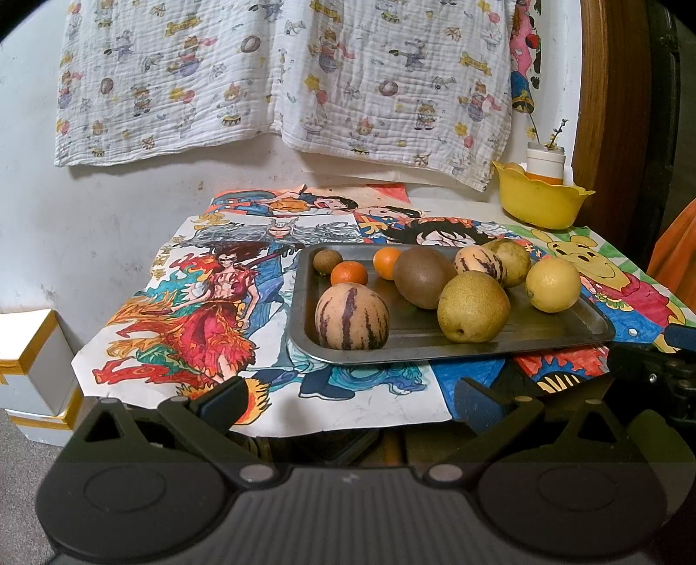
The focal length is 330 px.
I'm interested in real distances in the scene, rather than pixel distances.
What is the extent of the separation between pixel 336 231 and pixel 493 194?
434 mm

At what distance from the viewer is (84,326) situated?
67.0cm

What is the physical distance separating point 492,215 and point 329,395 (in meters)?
0.548

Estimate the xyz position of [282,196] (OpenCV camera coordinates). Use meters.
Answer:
(-0.128, -0.196, 0.572)

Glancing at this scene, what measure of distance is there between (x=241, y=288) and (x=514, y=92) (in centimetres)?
67.6

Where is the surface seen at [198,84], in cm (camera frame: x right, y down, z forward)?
(-28.0, -39.6, 43.9)

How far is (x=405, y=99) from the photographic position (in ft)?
1.668

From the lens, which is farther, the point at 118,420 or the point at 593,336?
the point at 593,336

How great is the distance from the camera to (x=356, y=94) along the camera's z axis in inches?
19.23

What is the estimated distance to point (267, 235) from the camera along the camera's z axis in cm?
40.4

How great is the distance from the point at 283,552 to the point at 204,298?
0.916ft

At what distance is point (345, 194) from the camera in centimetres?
59.7

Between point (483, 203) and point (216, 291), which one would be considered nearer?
point (216, 291)

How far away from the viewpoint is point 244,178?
0.570 metres

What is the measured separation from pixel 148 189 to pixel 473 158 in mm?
672

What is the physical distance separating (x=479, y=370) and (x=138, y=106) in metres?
0.688

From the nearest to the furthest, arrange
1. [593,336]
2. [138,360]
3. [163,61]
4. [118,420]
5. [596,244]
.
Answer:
[118,420] < [138,360] < [593,336] < [163,61] < [596,244]

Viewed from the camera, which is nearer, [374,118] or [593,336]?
[593,336]

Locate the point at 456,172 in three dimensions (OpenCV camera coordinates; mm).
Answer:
(214, -262, 592)

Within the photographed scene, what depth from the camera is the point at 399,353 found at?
20.4 centimetres

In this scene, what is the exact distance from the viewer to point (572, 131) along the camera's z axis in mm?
534

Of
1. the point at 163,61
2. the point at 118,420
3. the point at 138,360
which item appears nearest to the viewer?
the point at 118,420

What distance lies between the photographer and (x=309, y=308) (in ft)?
0.832
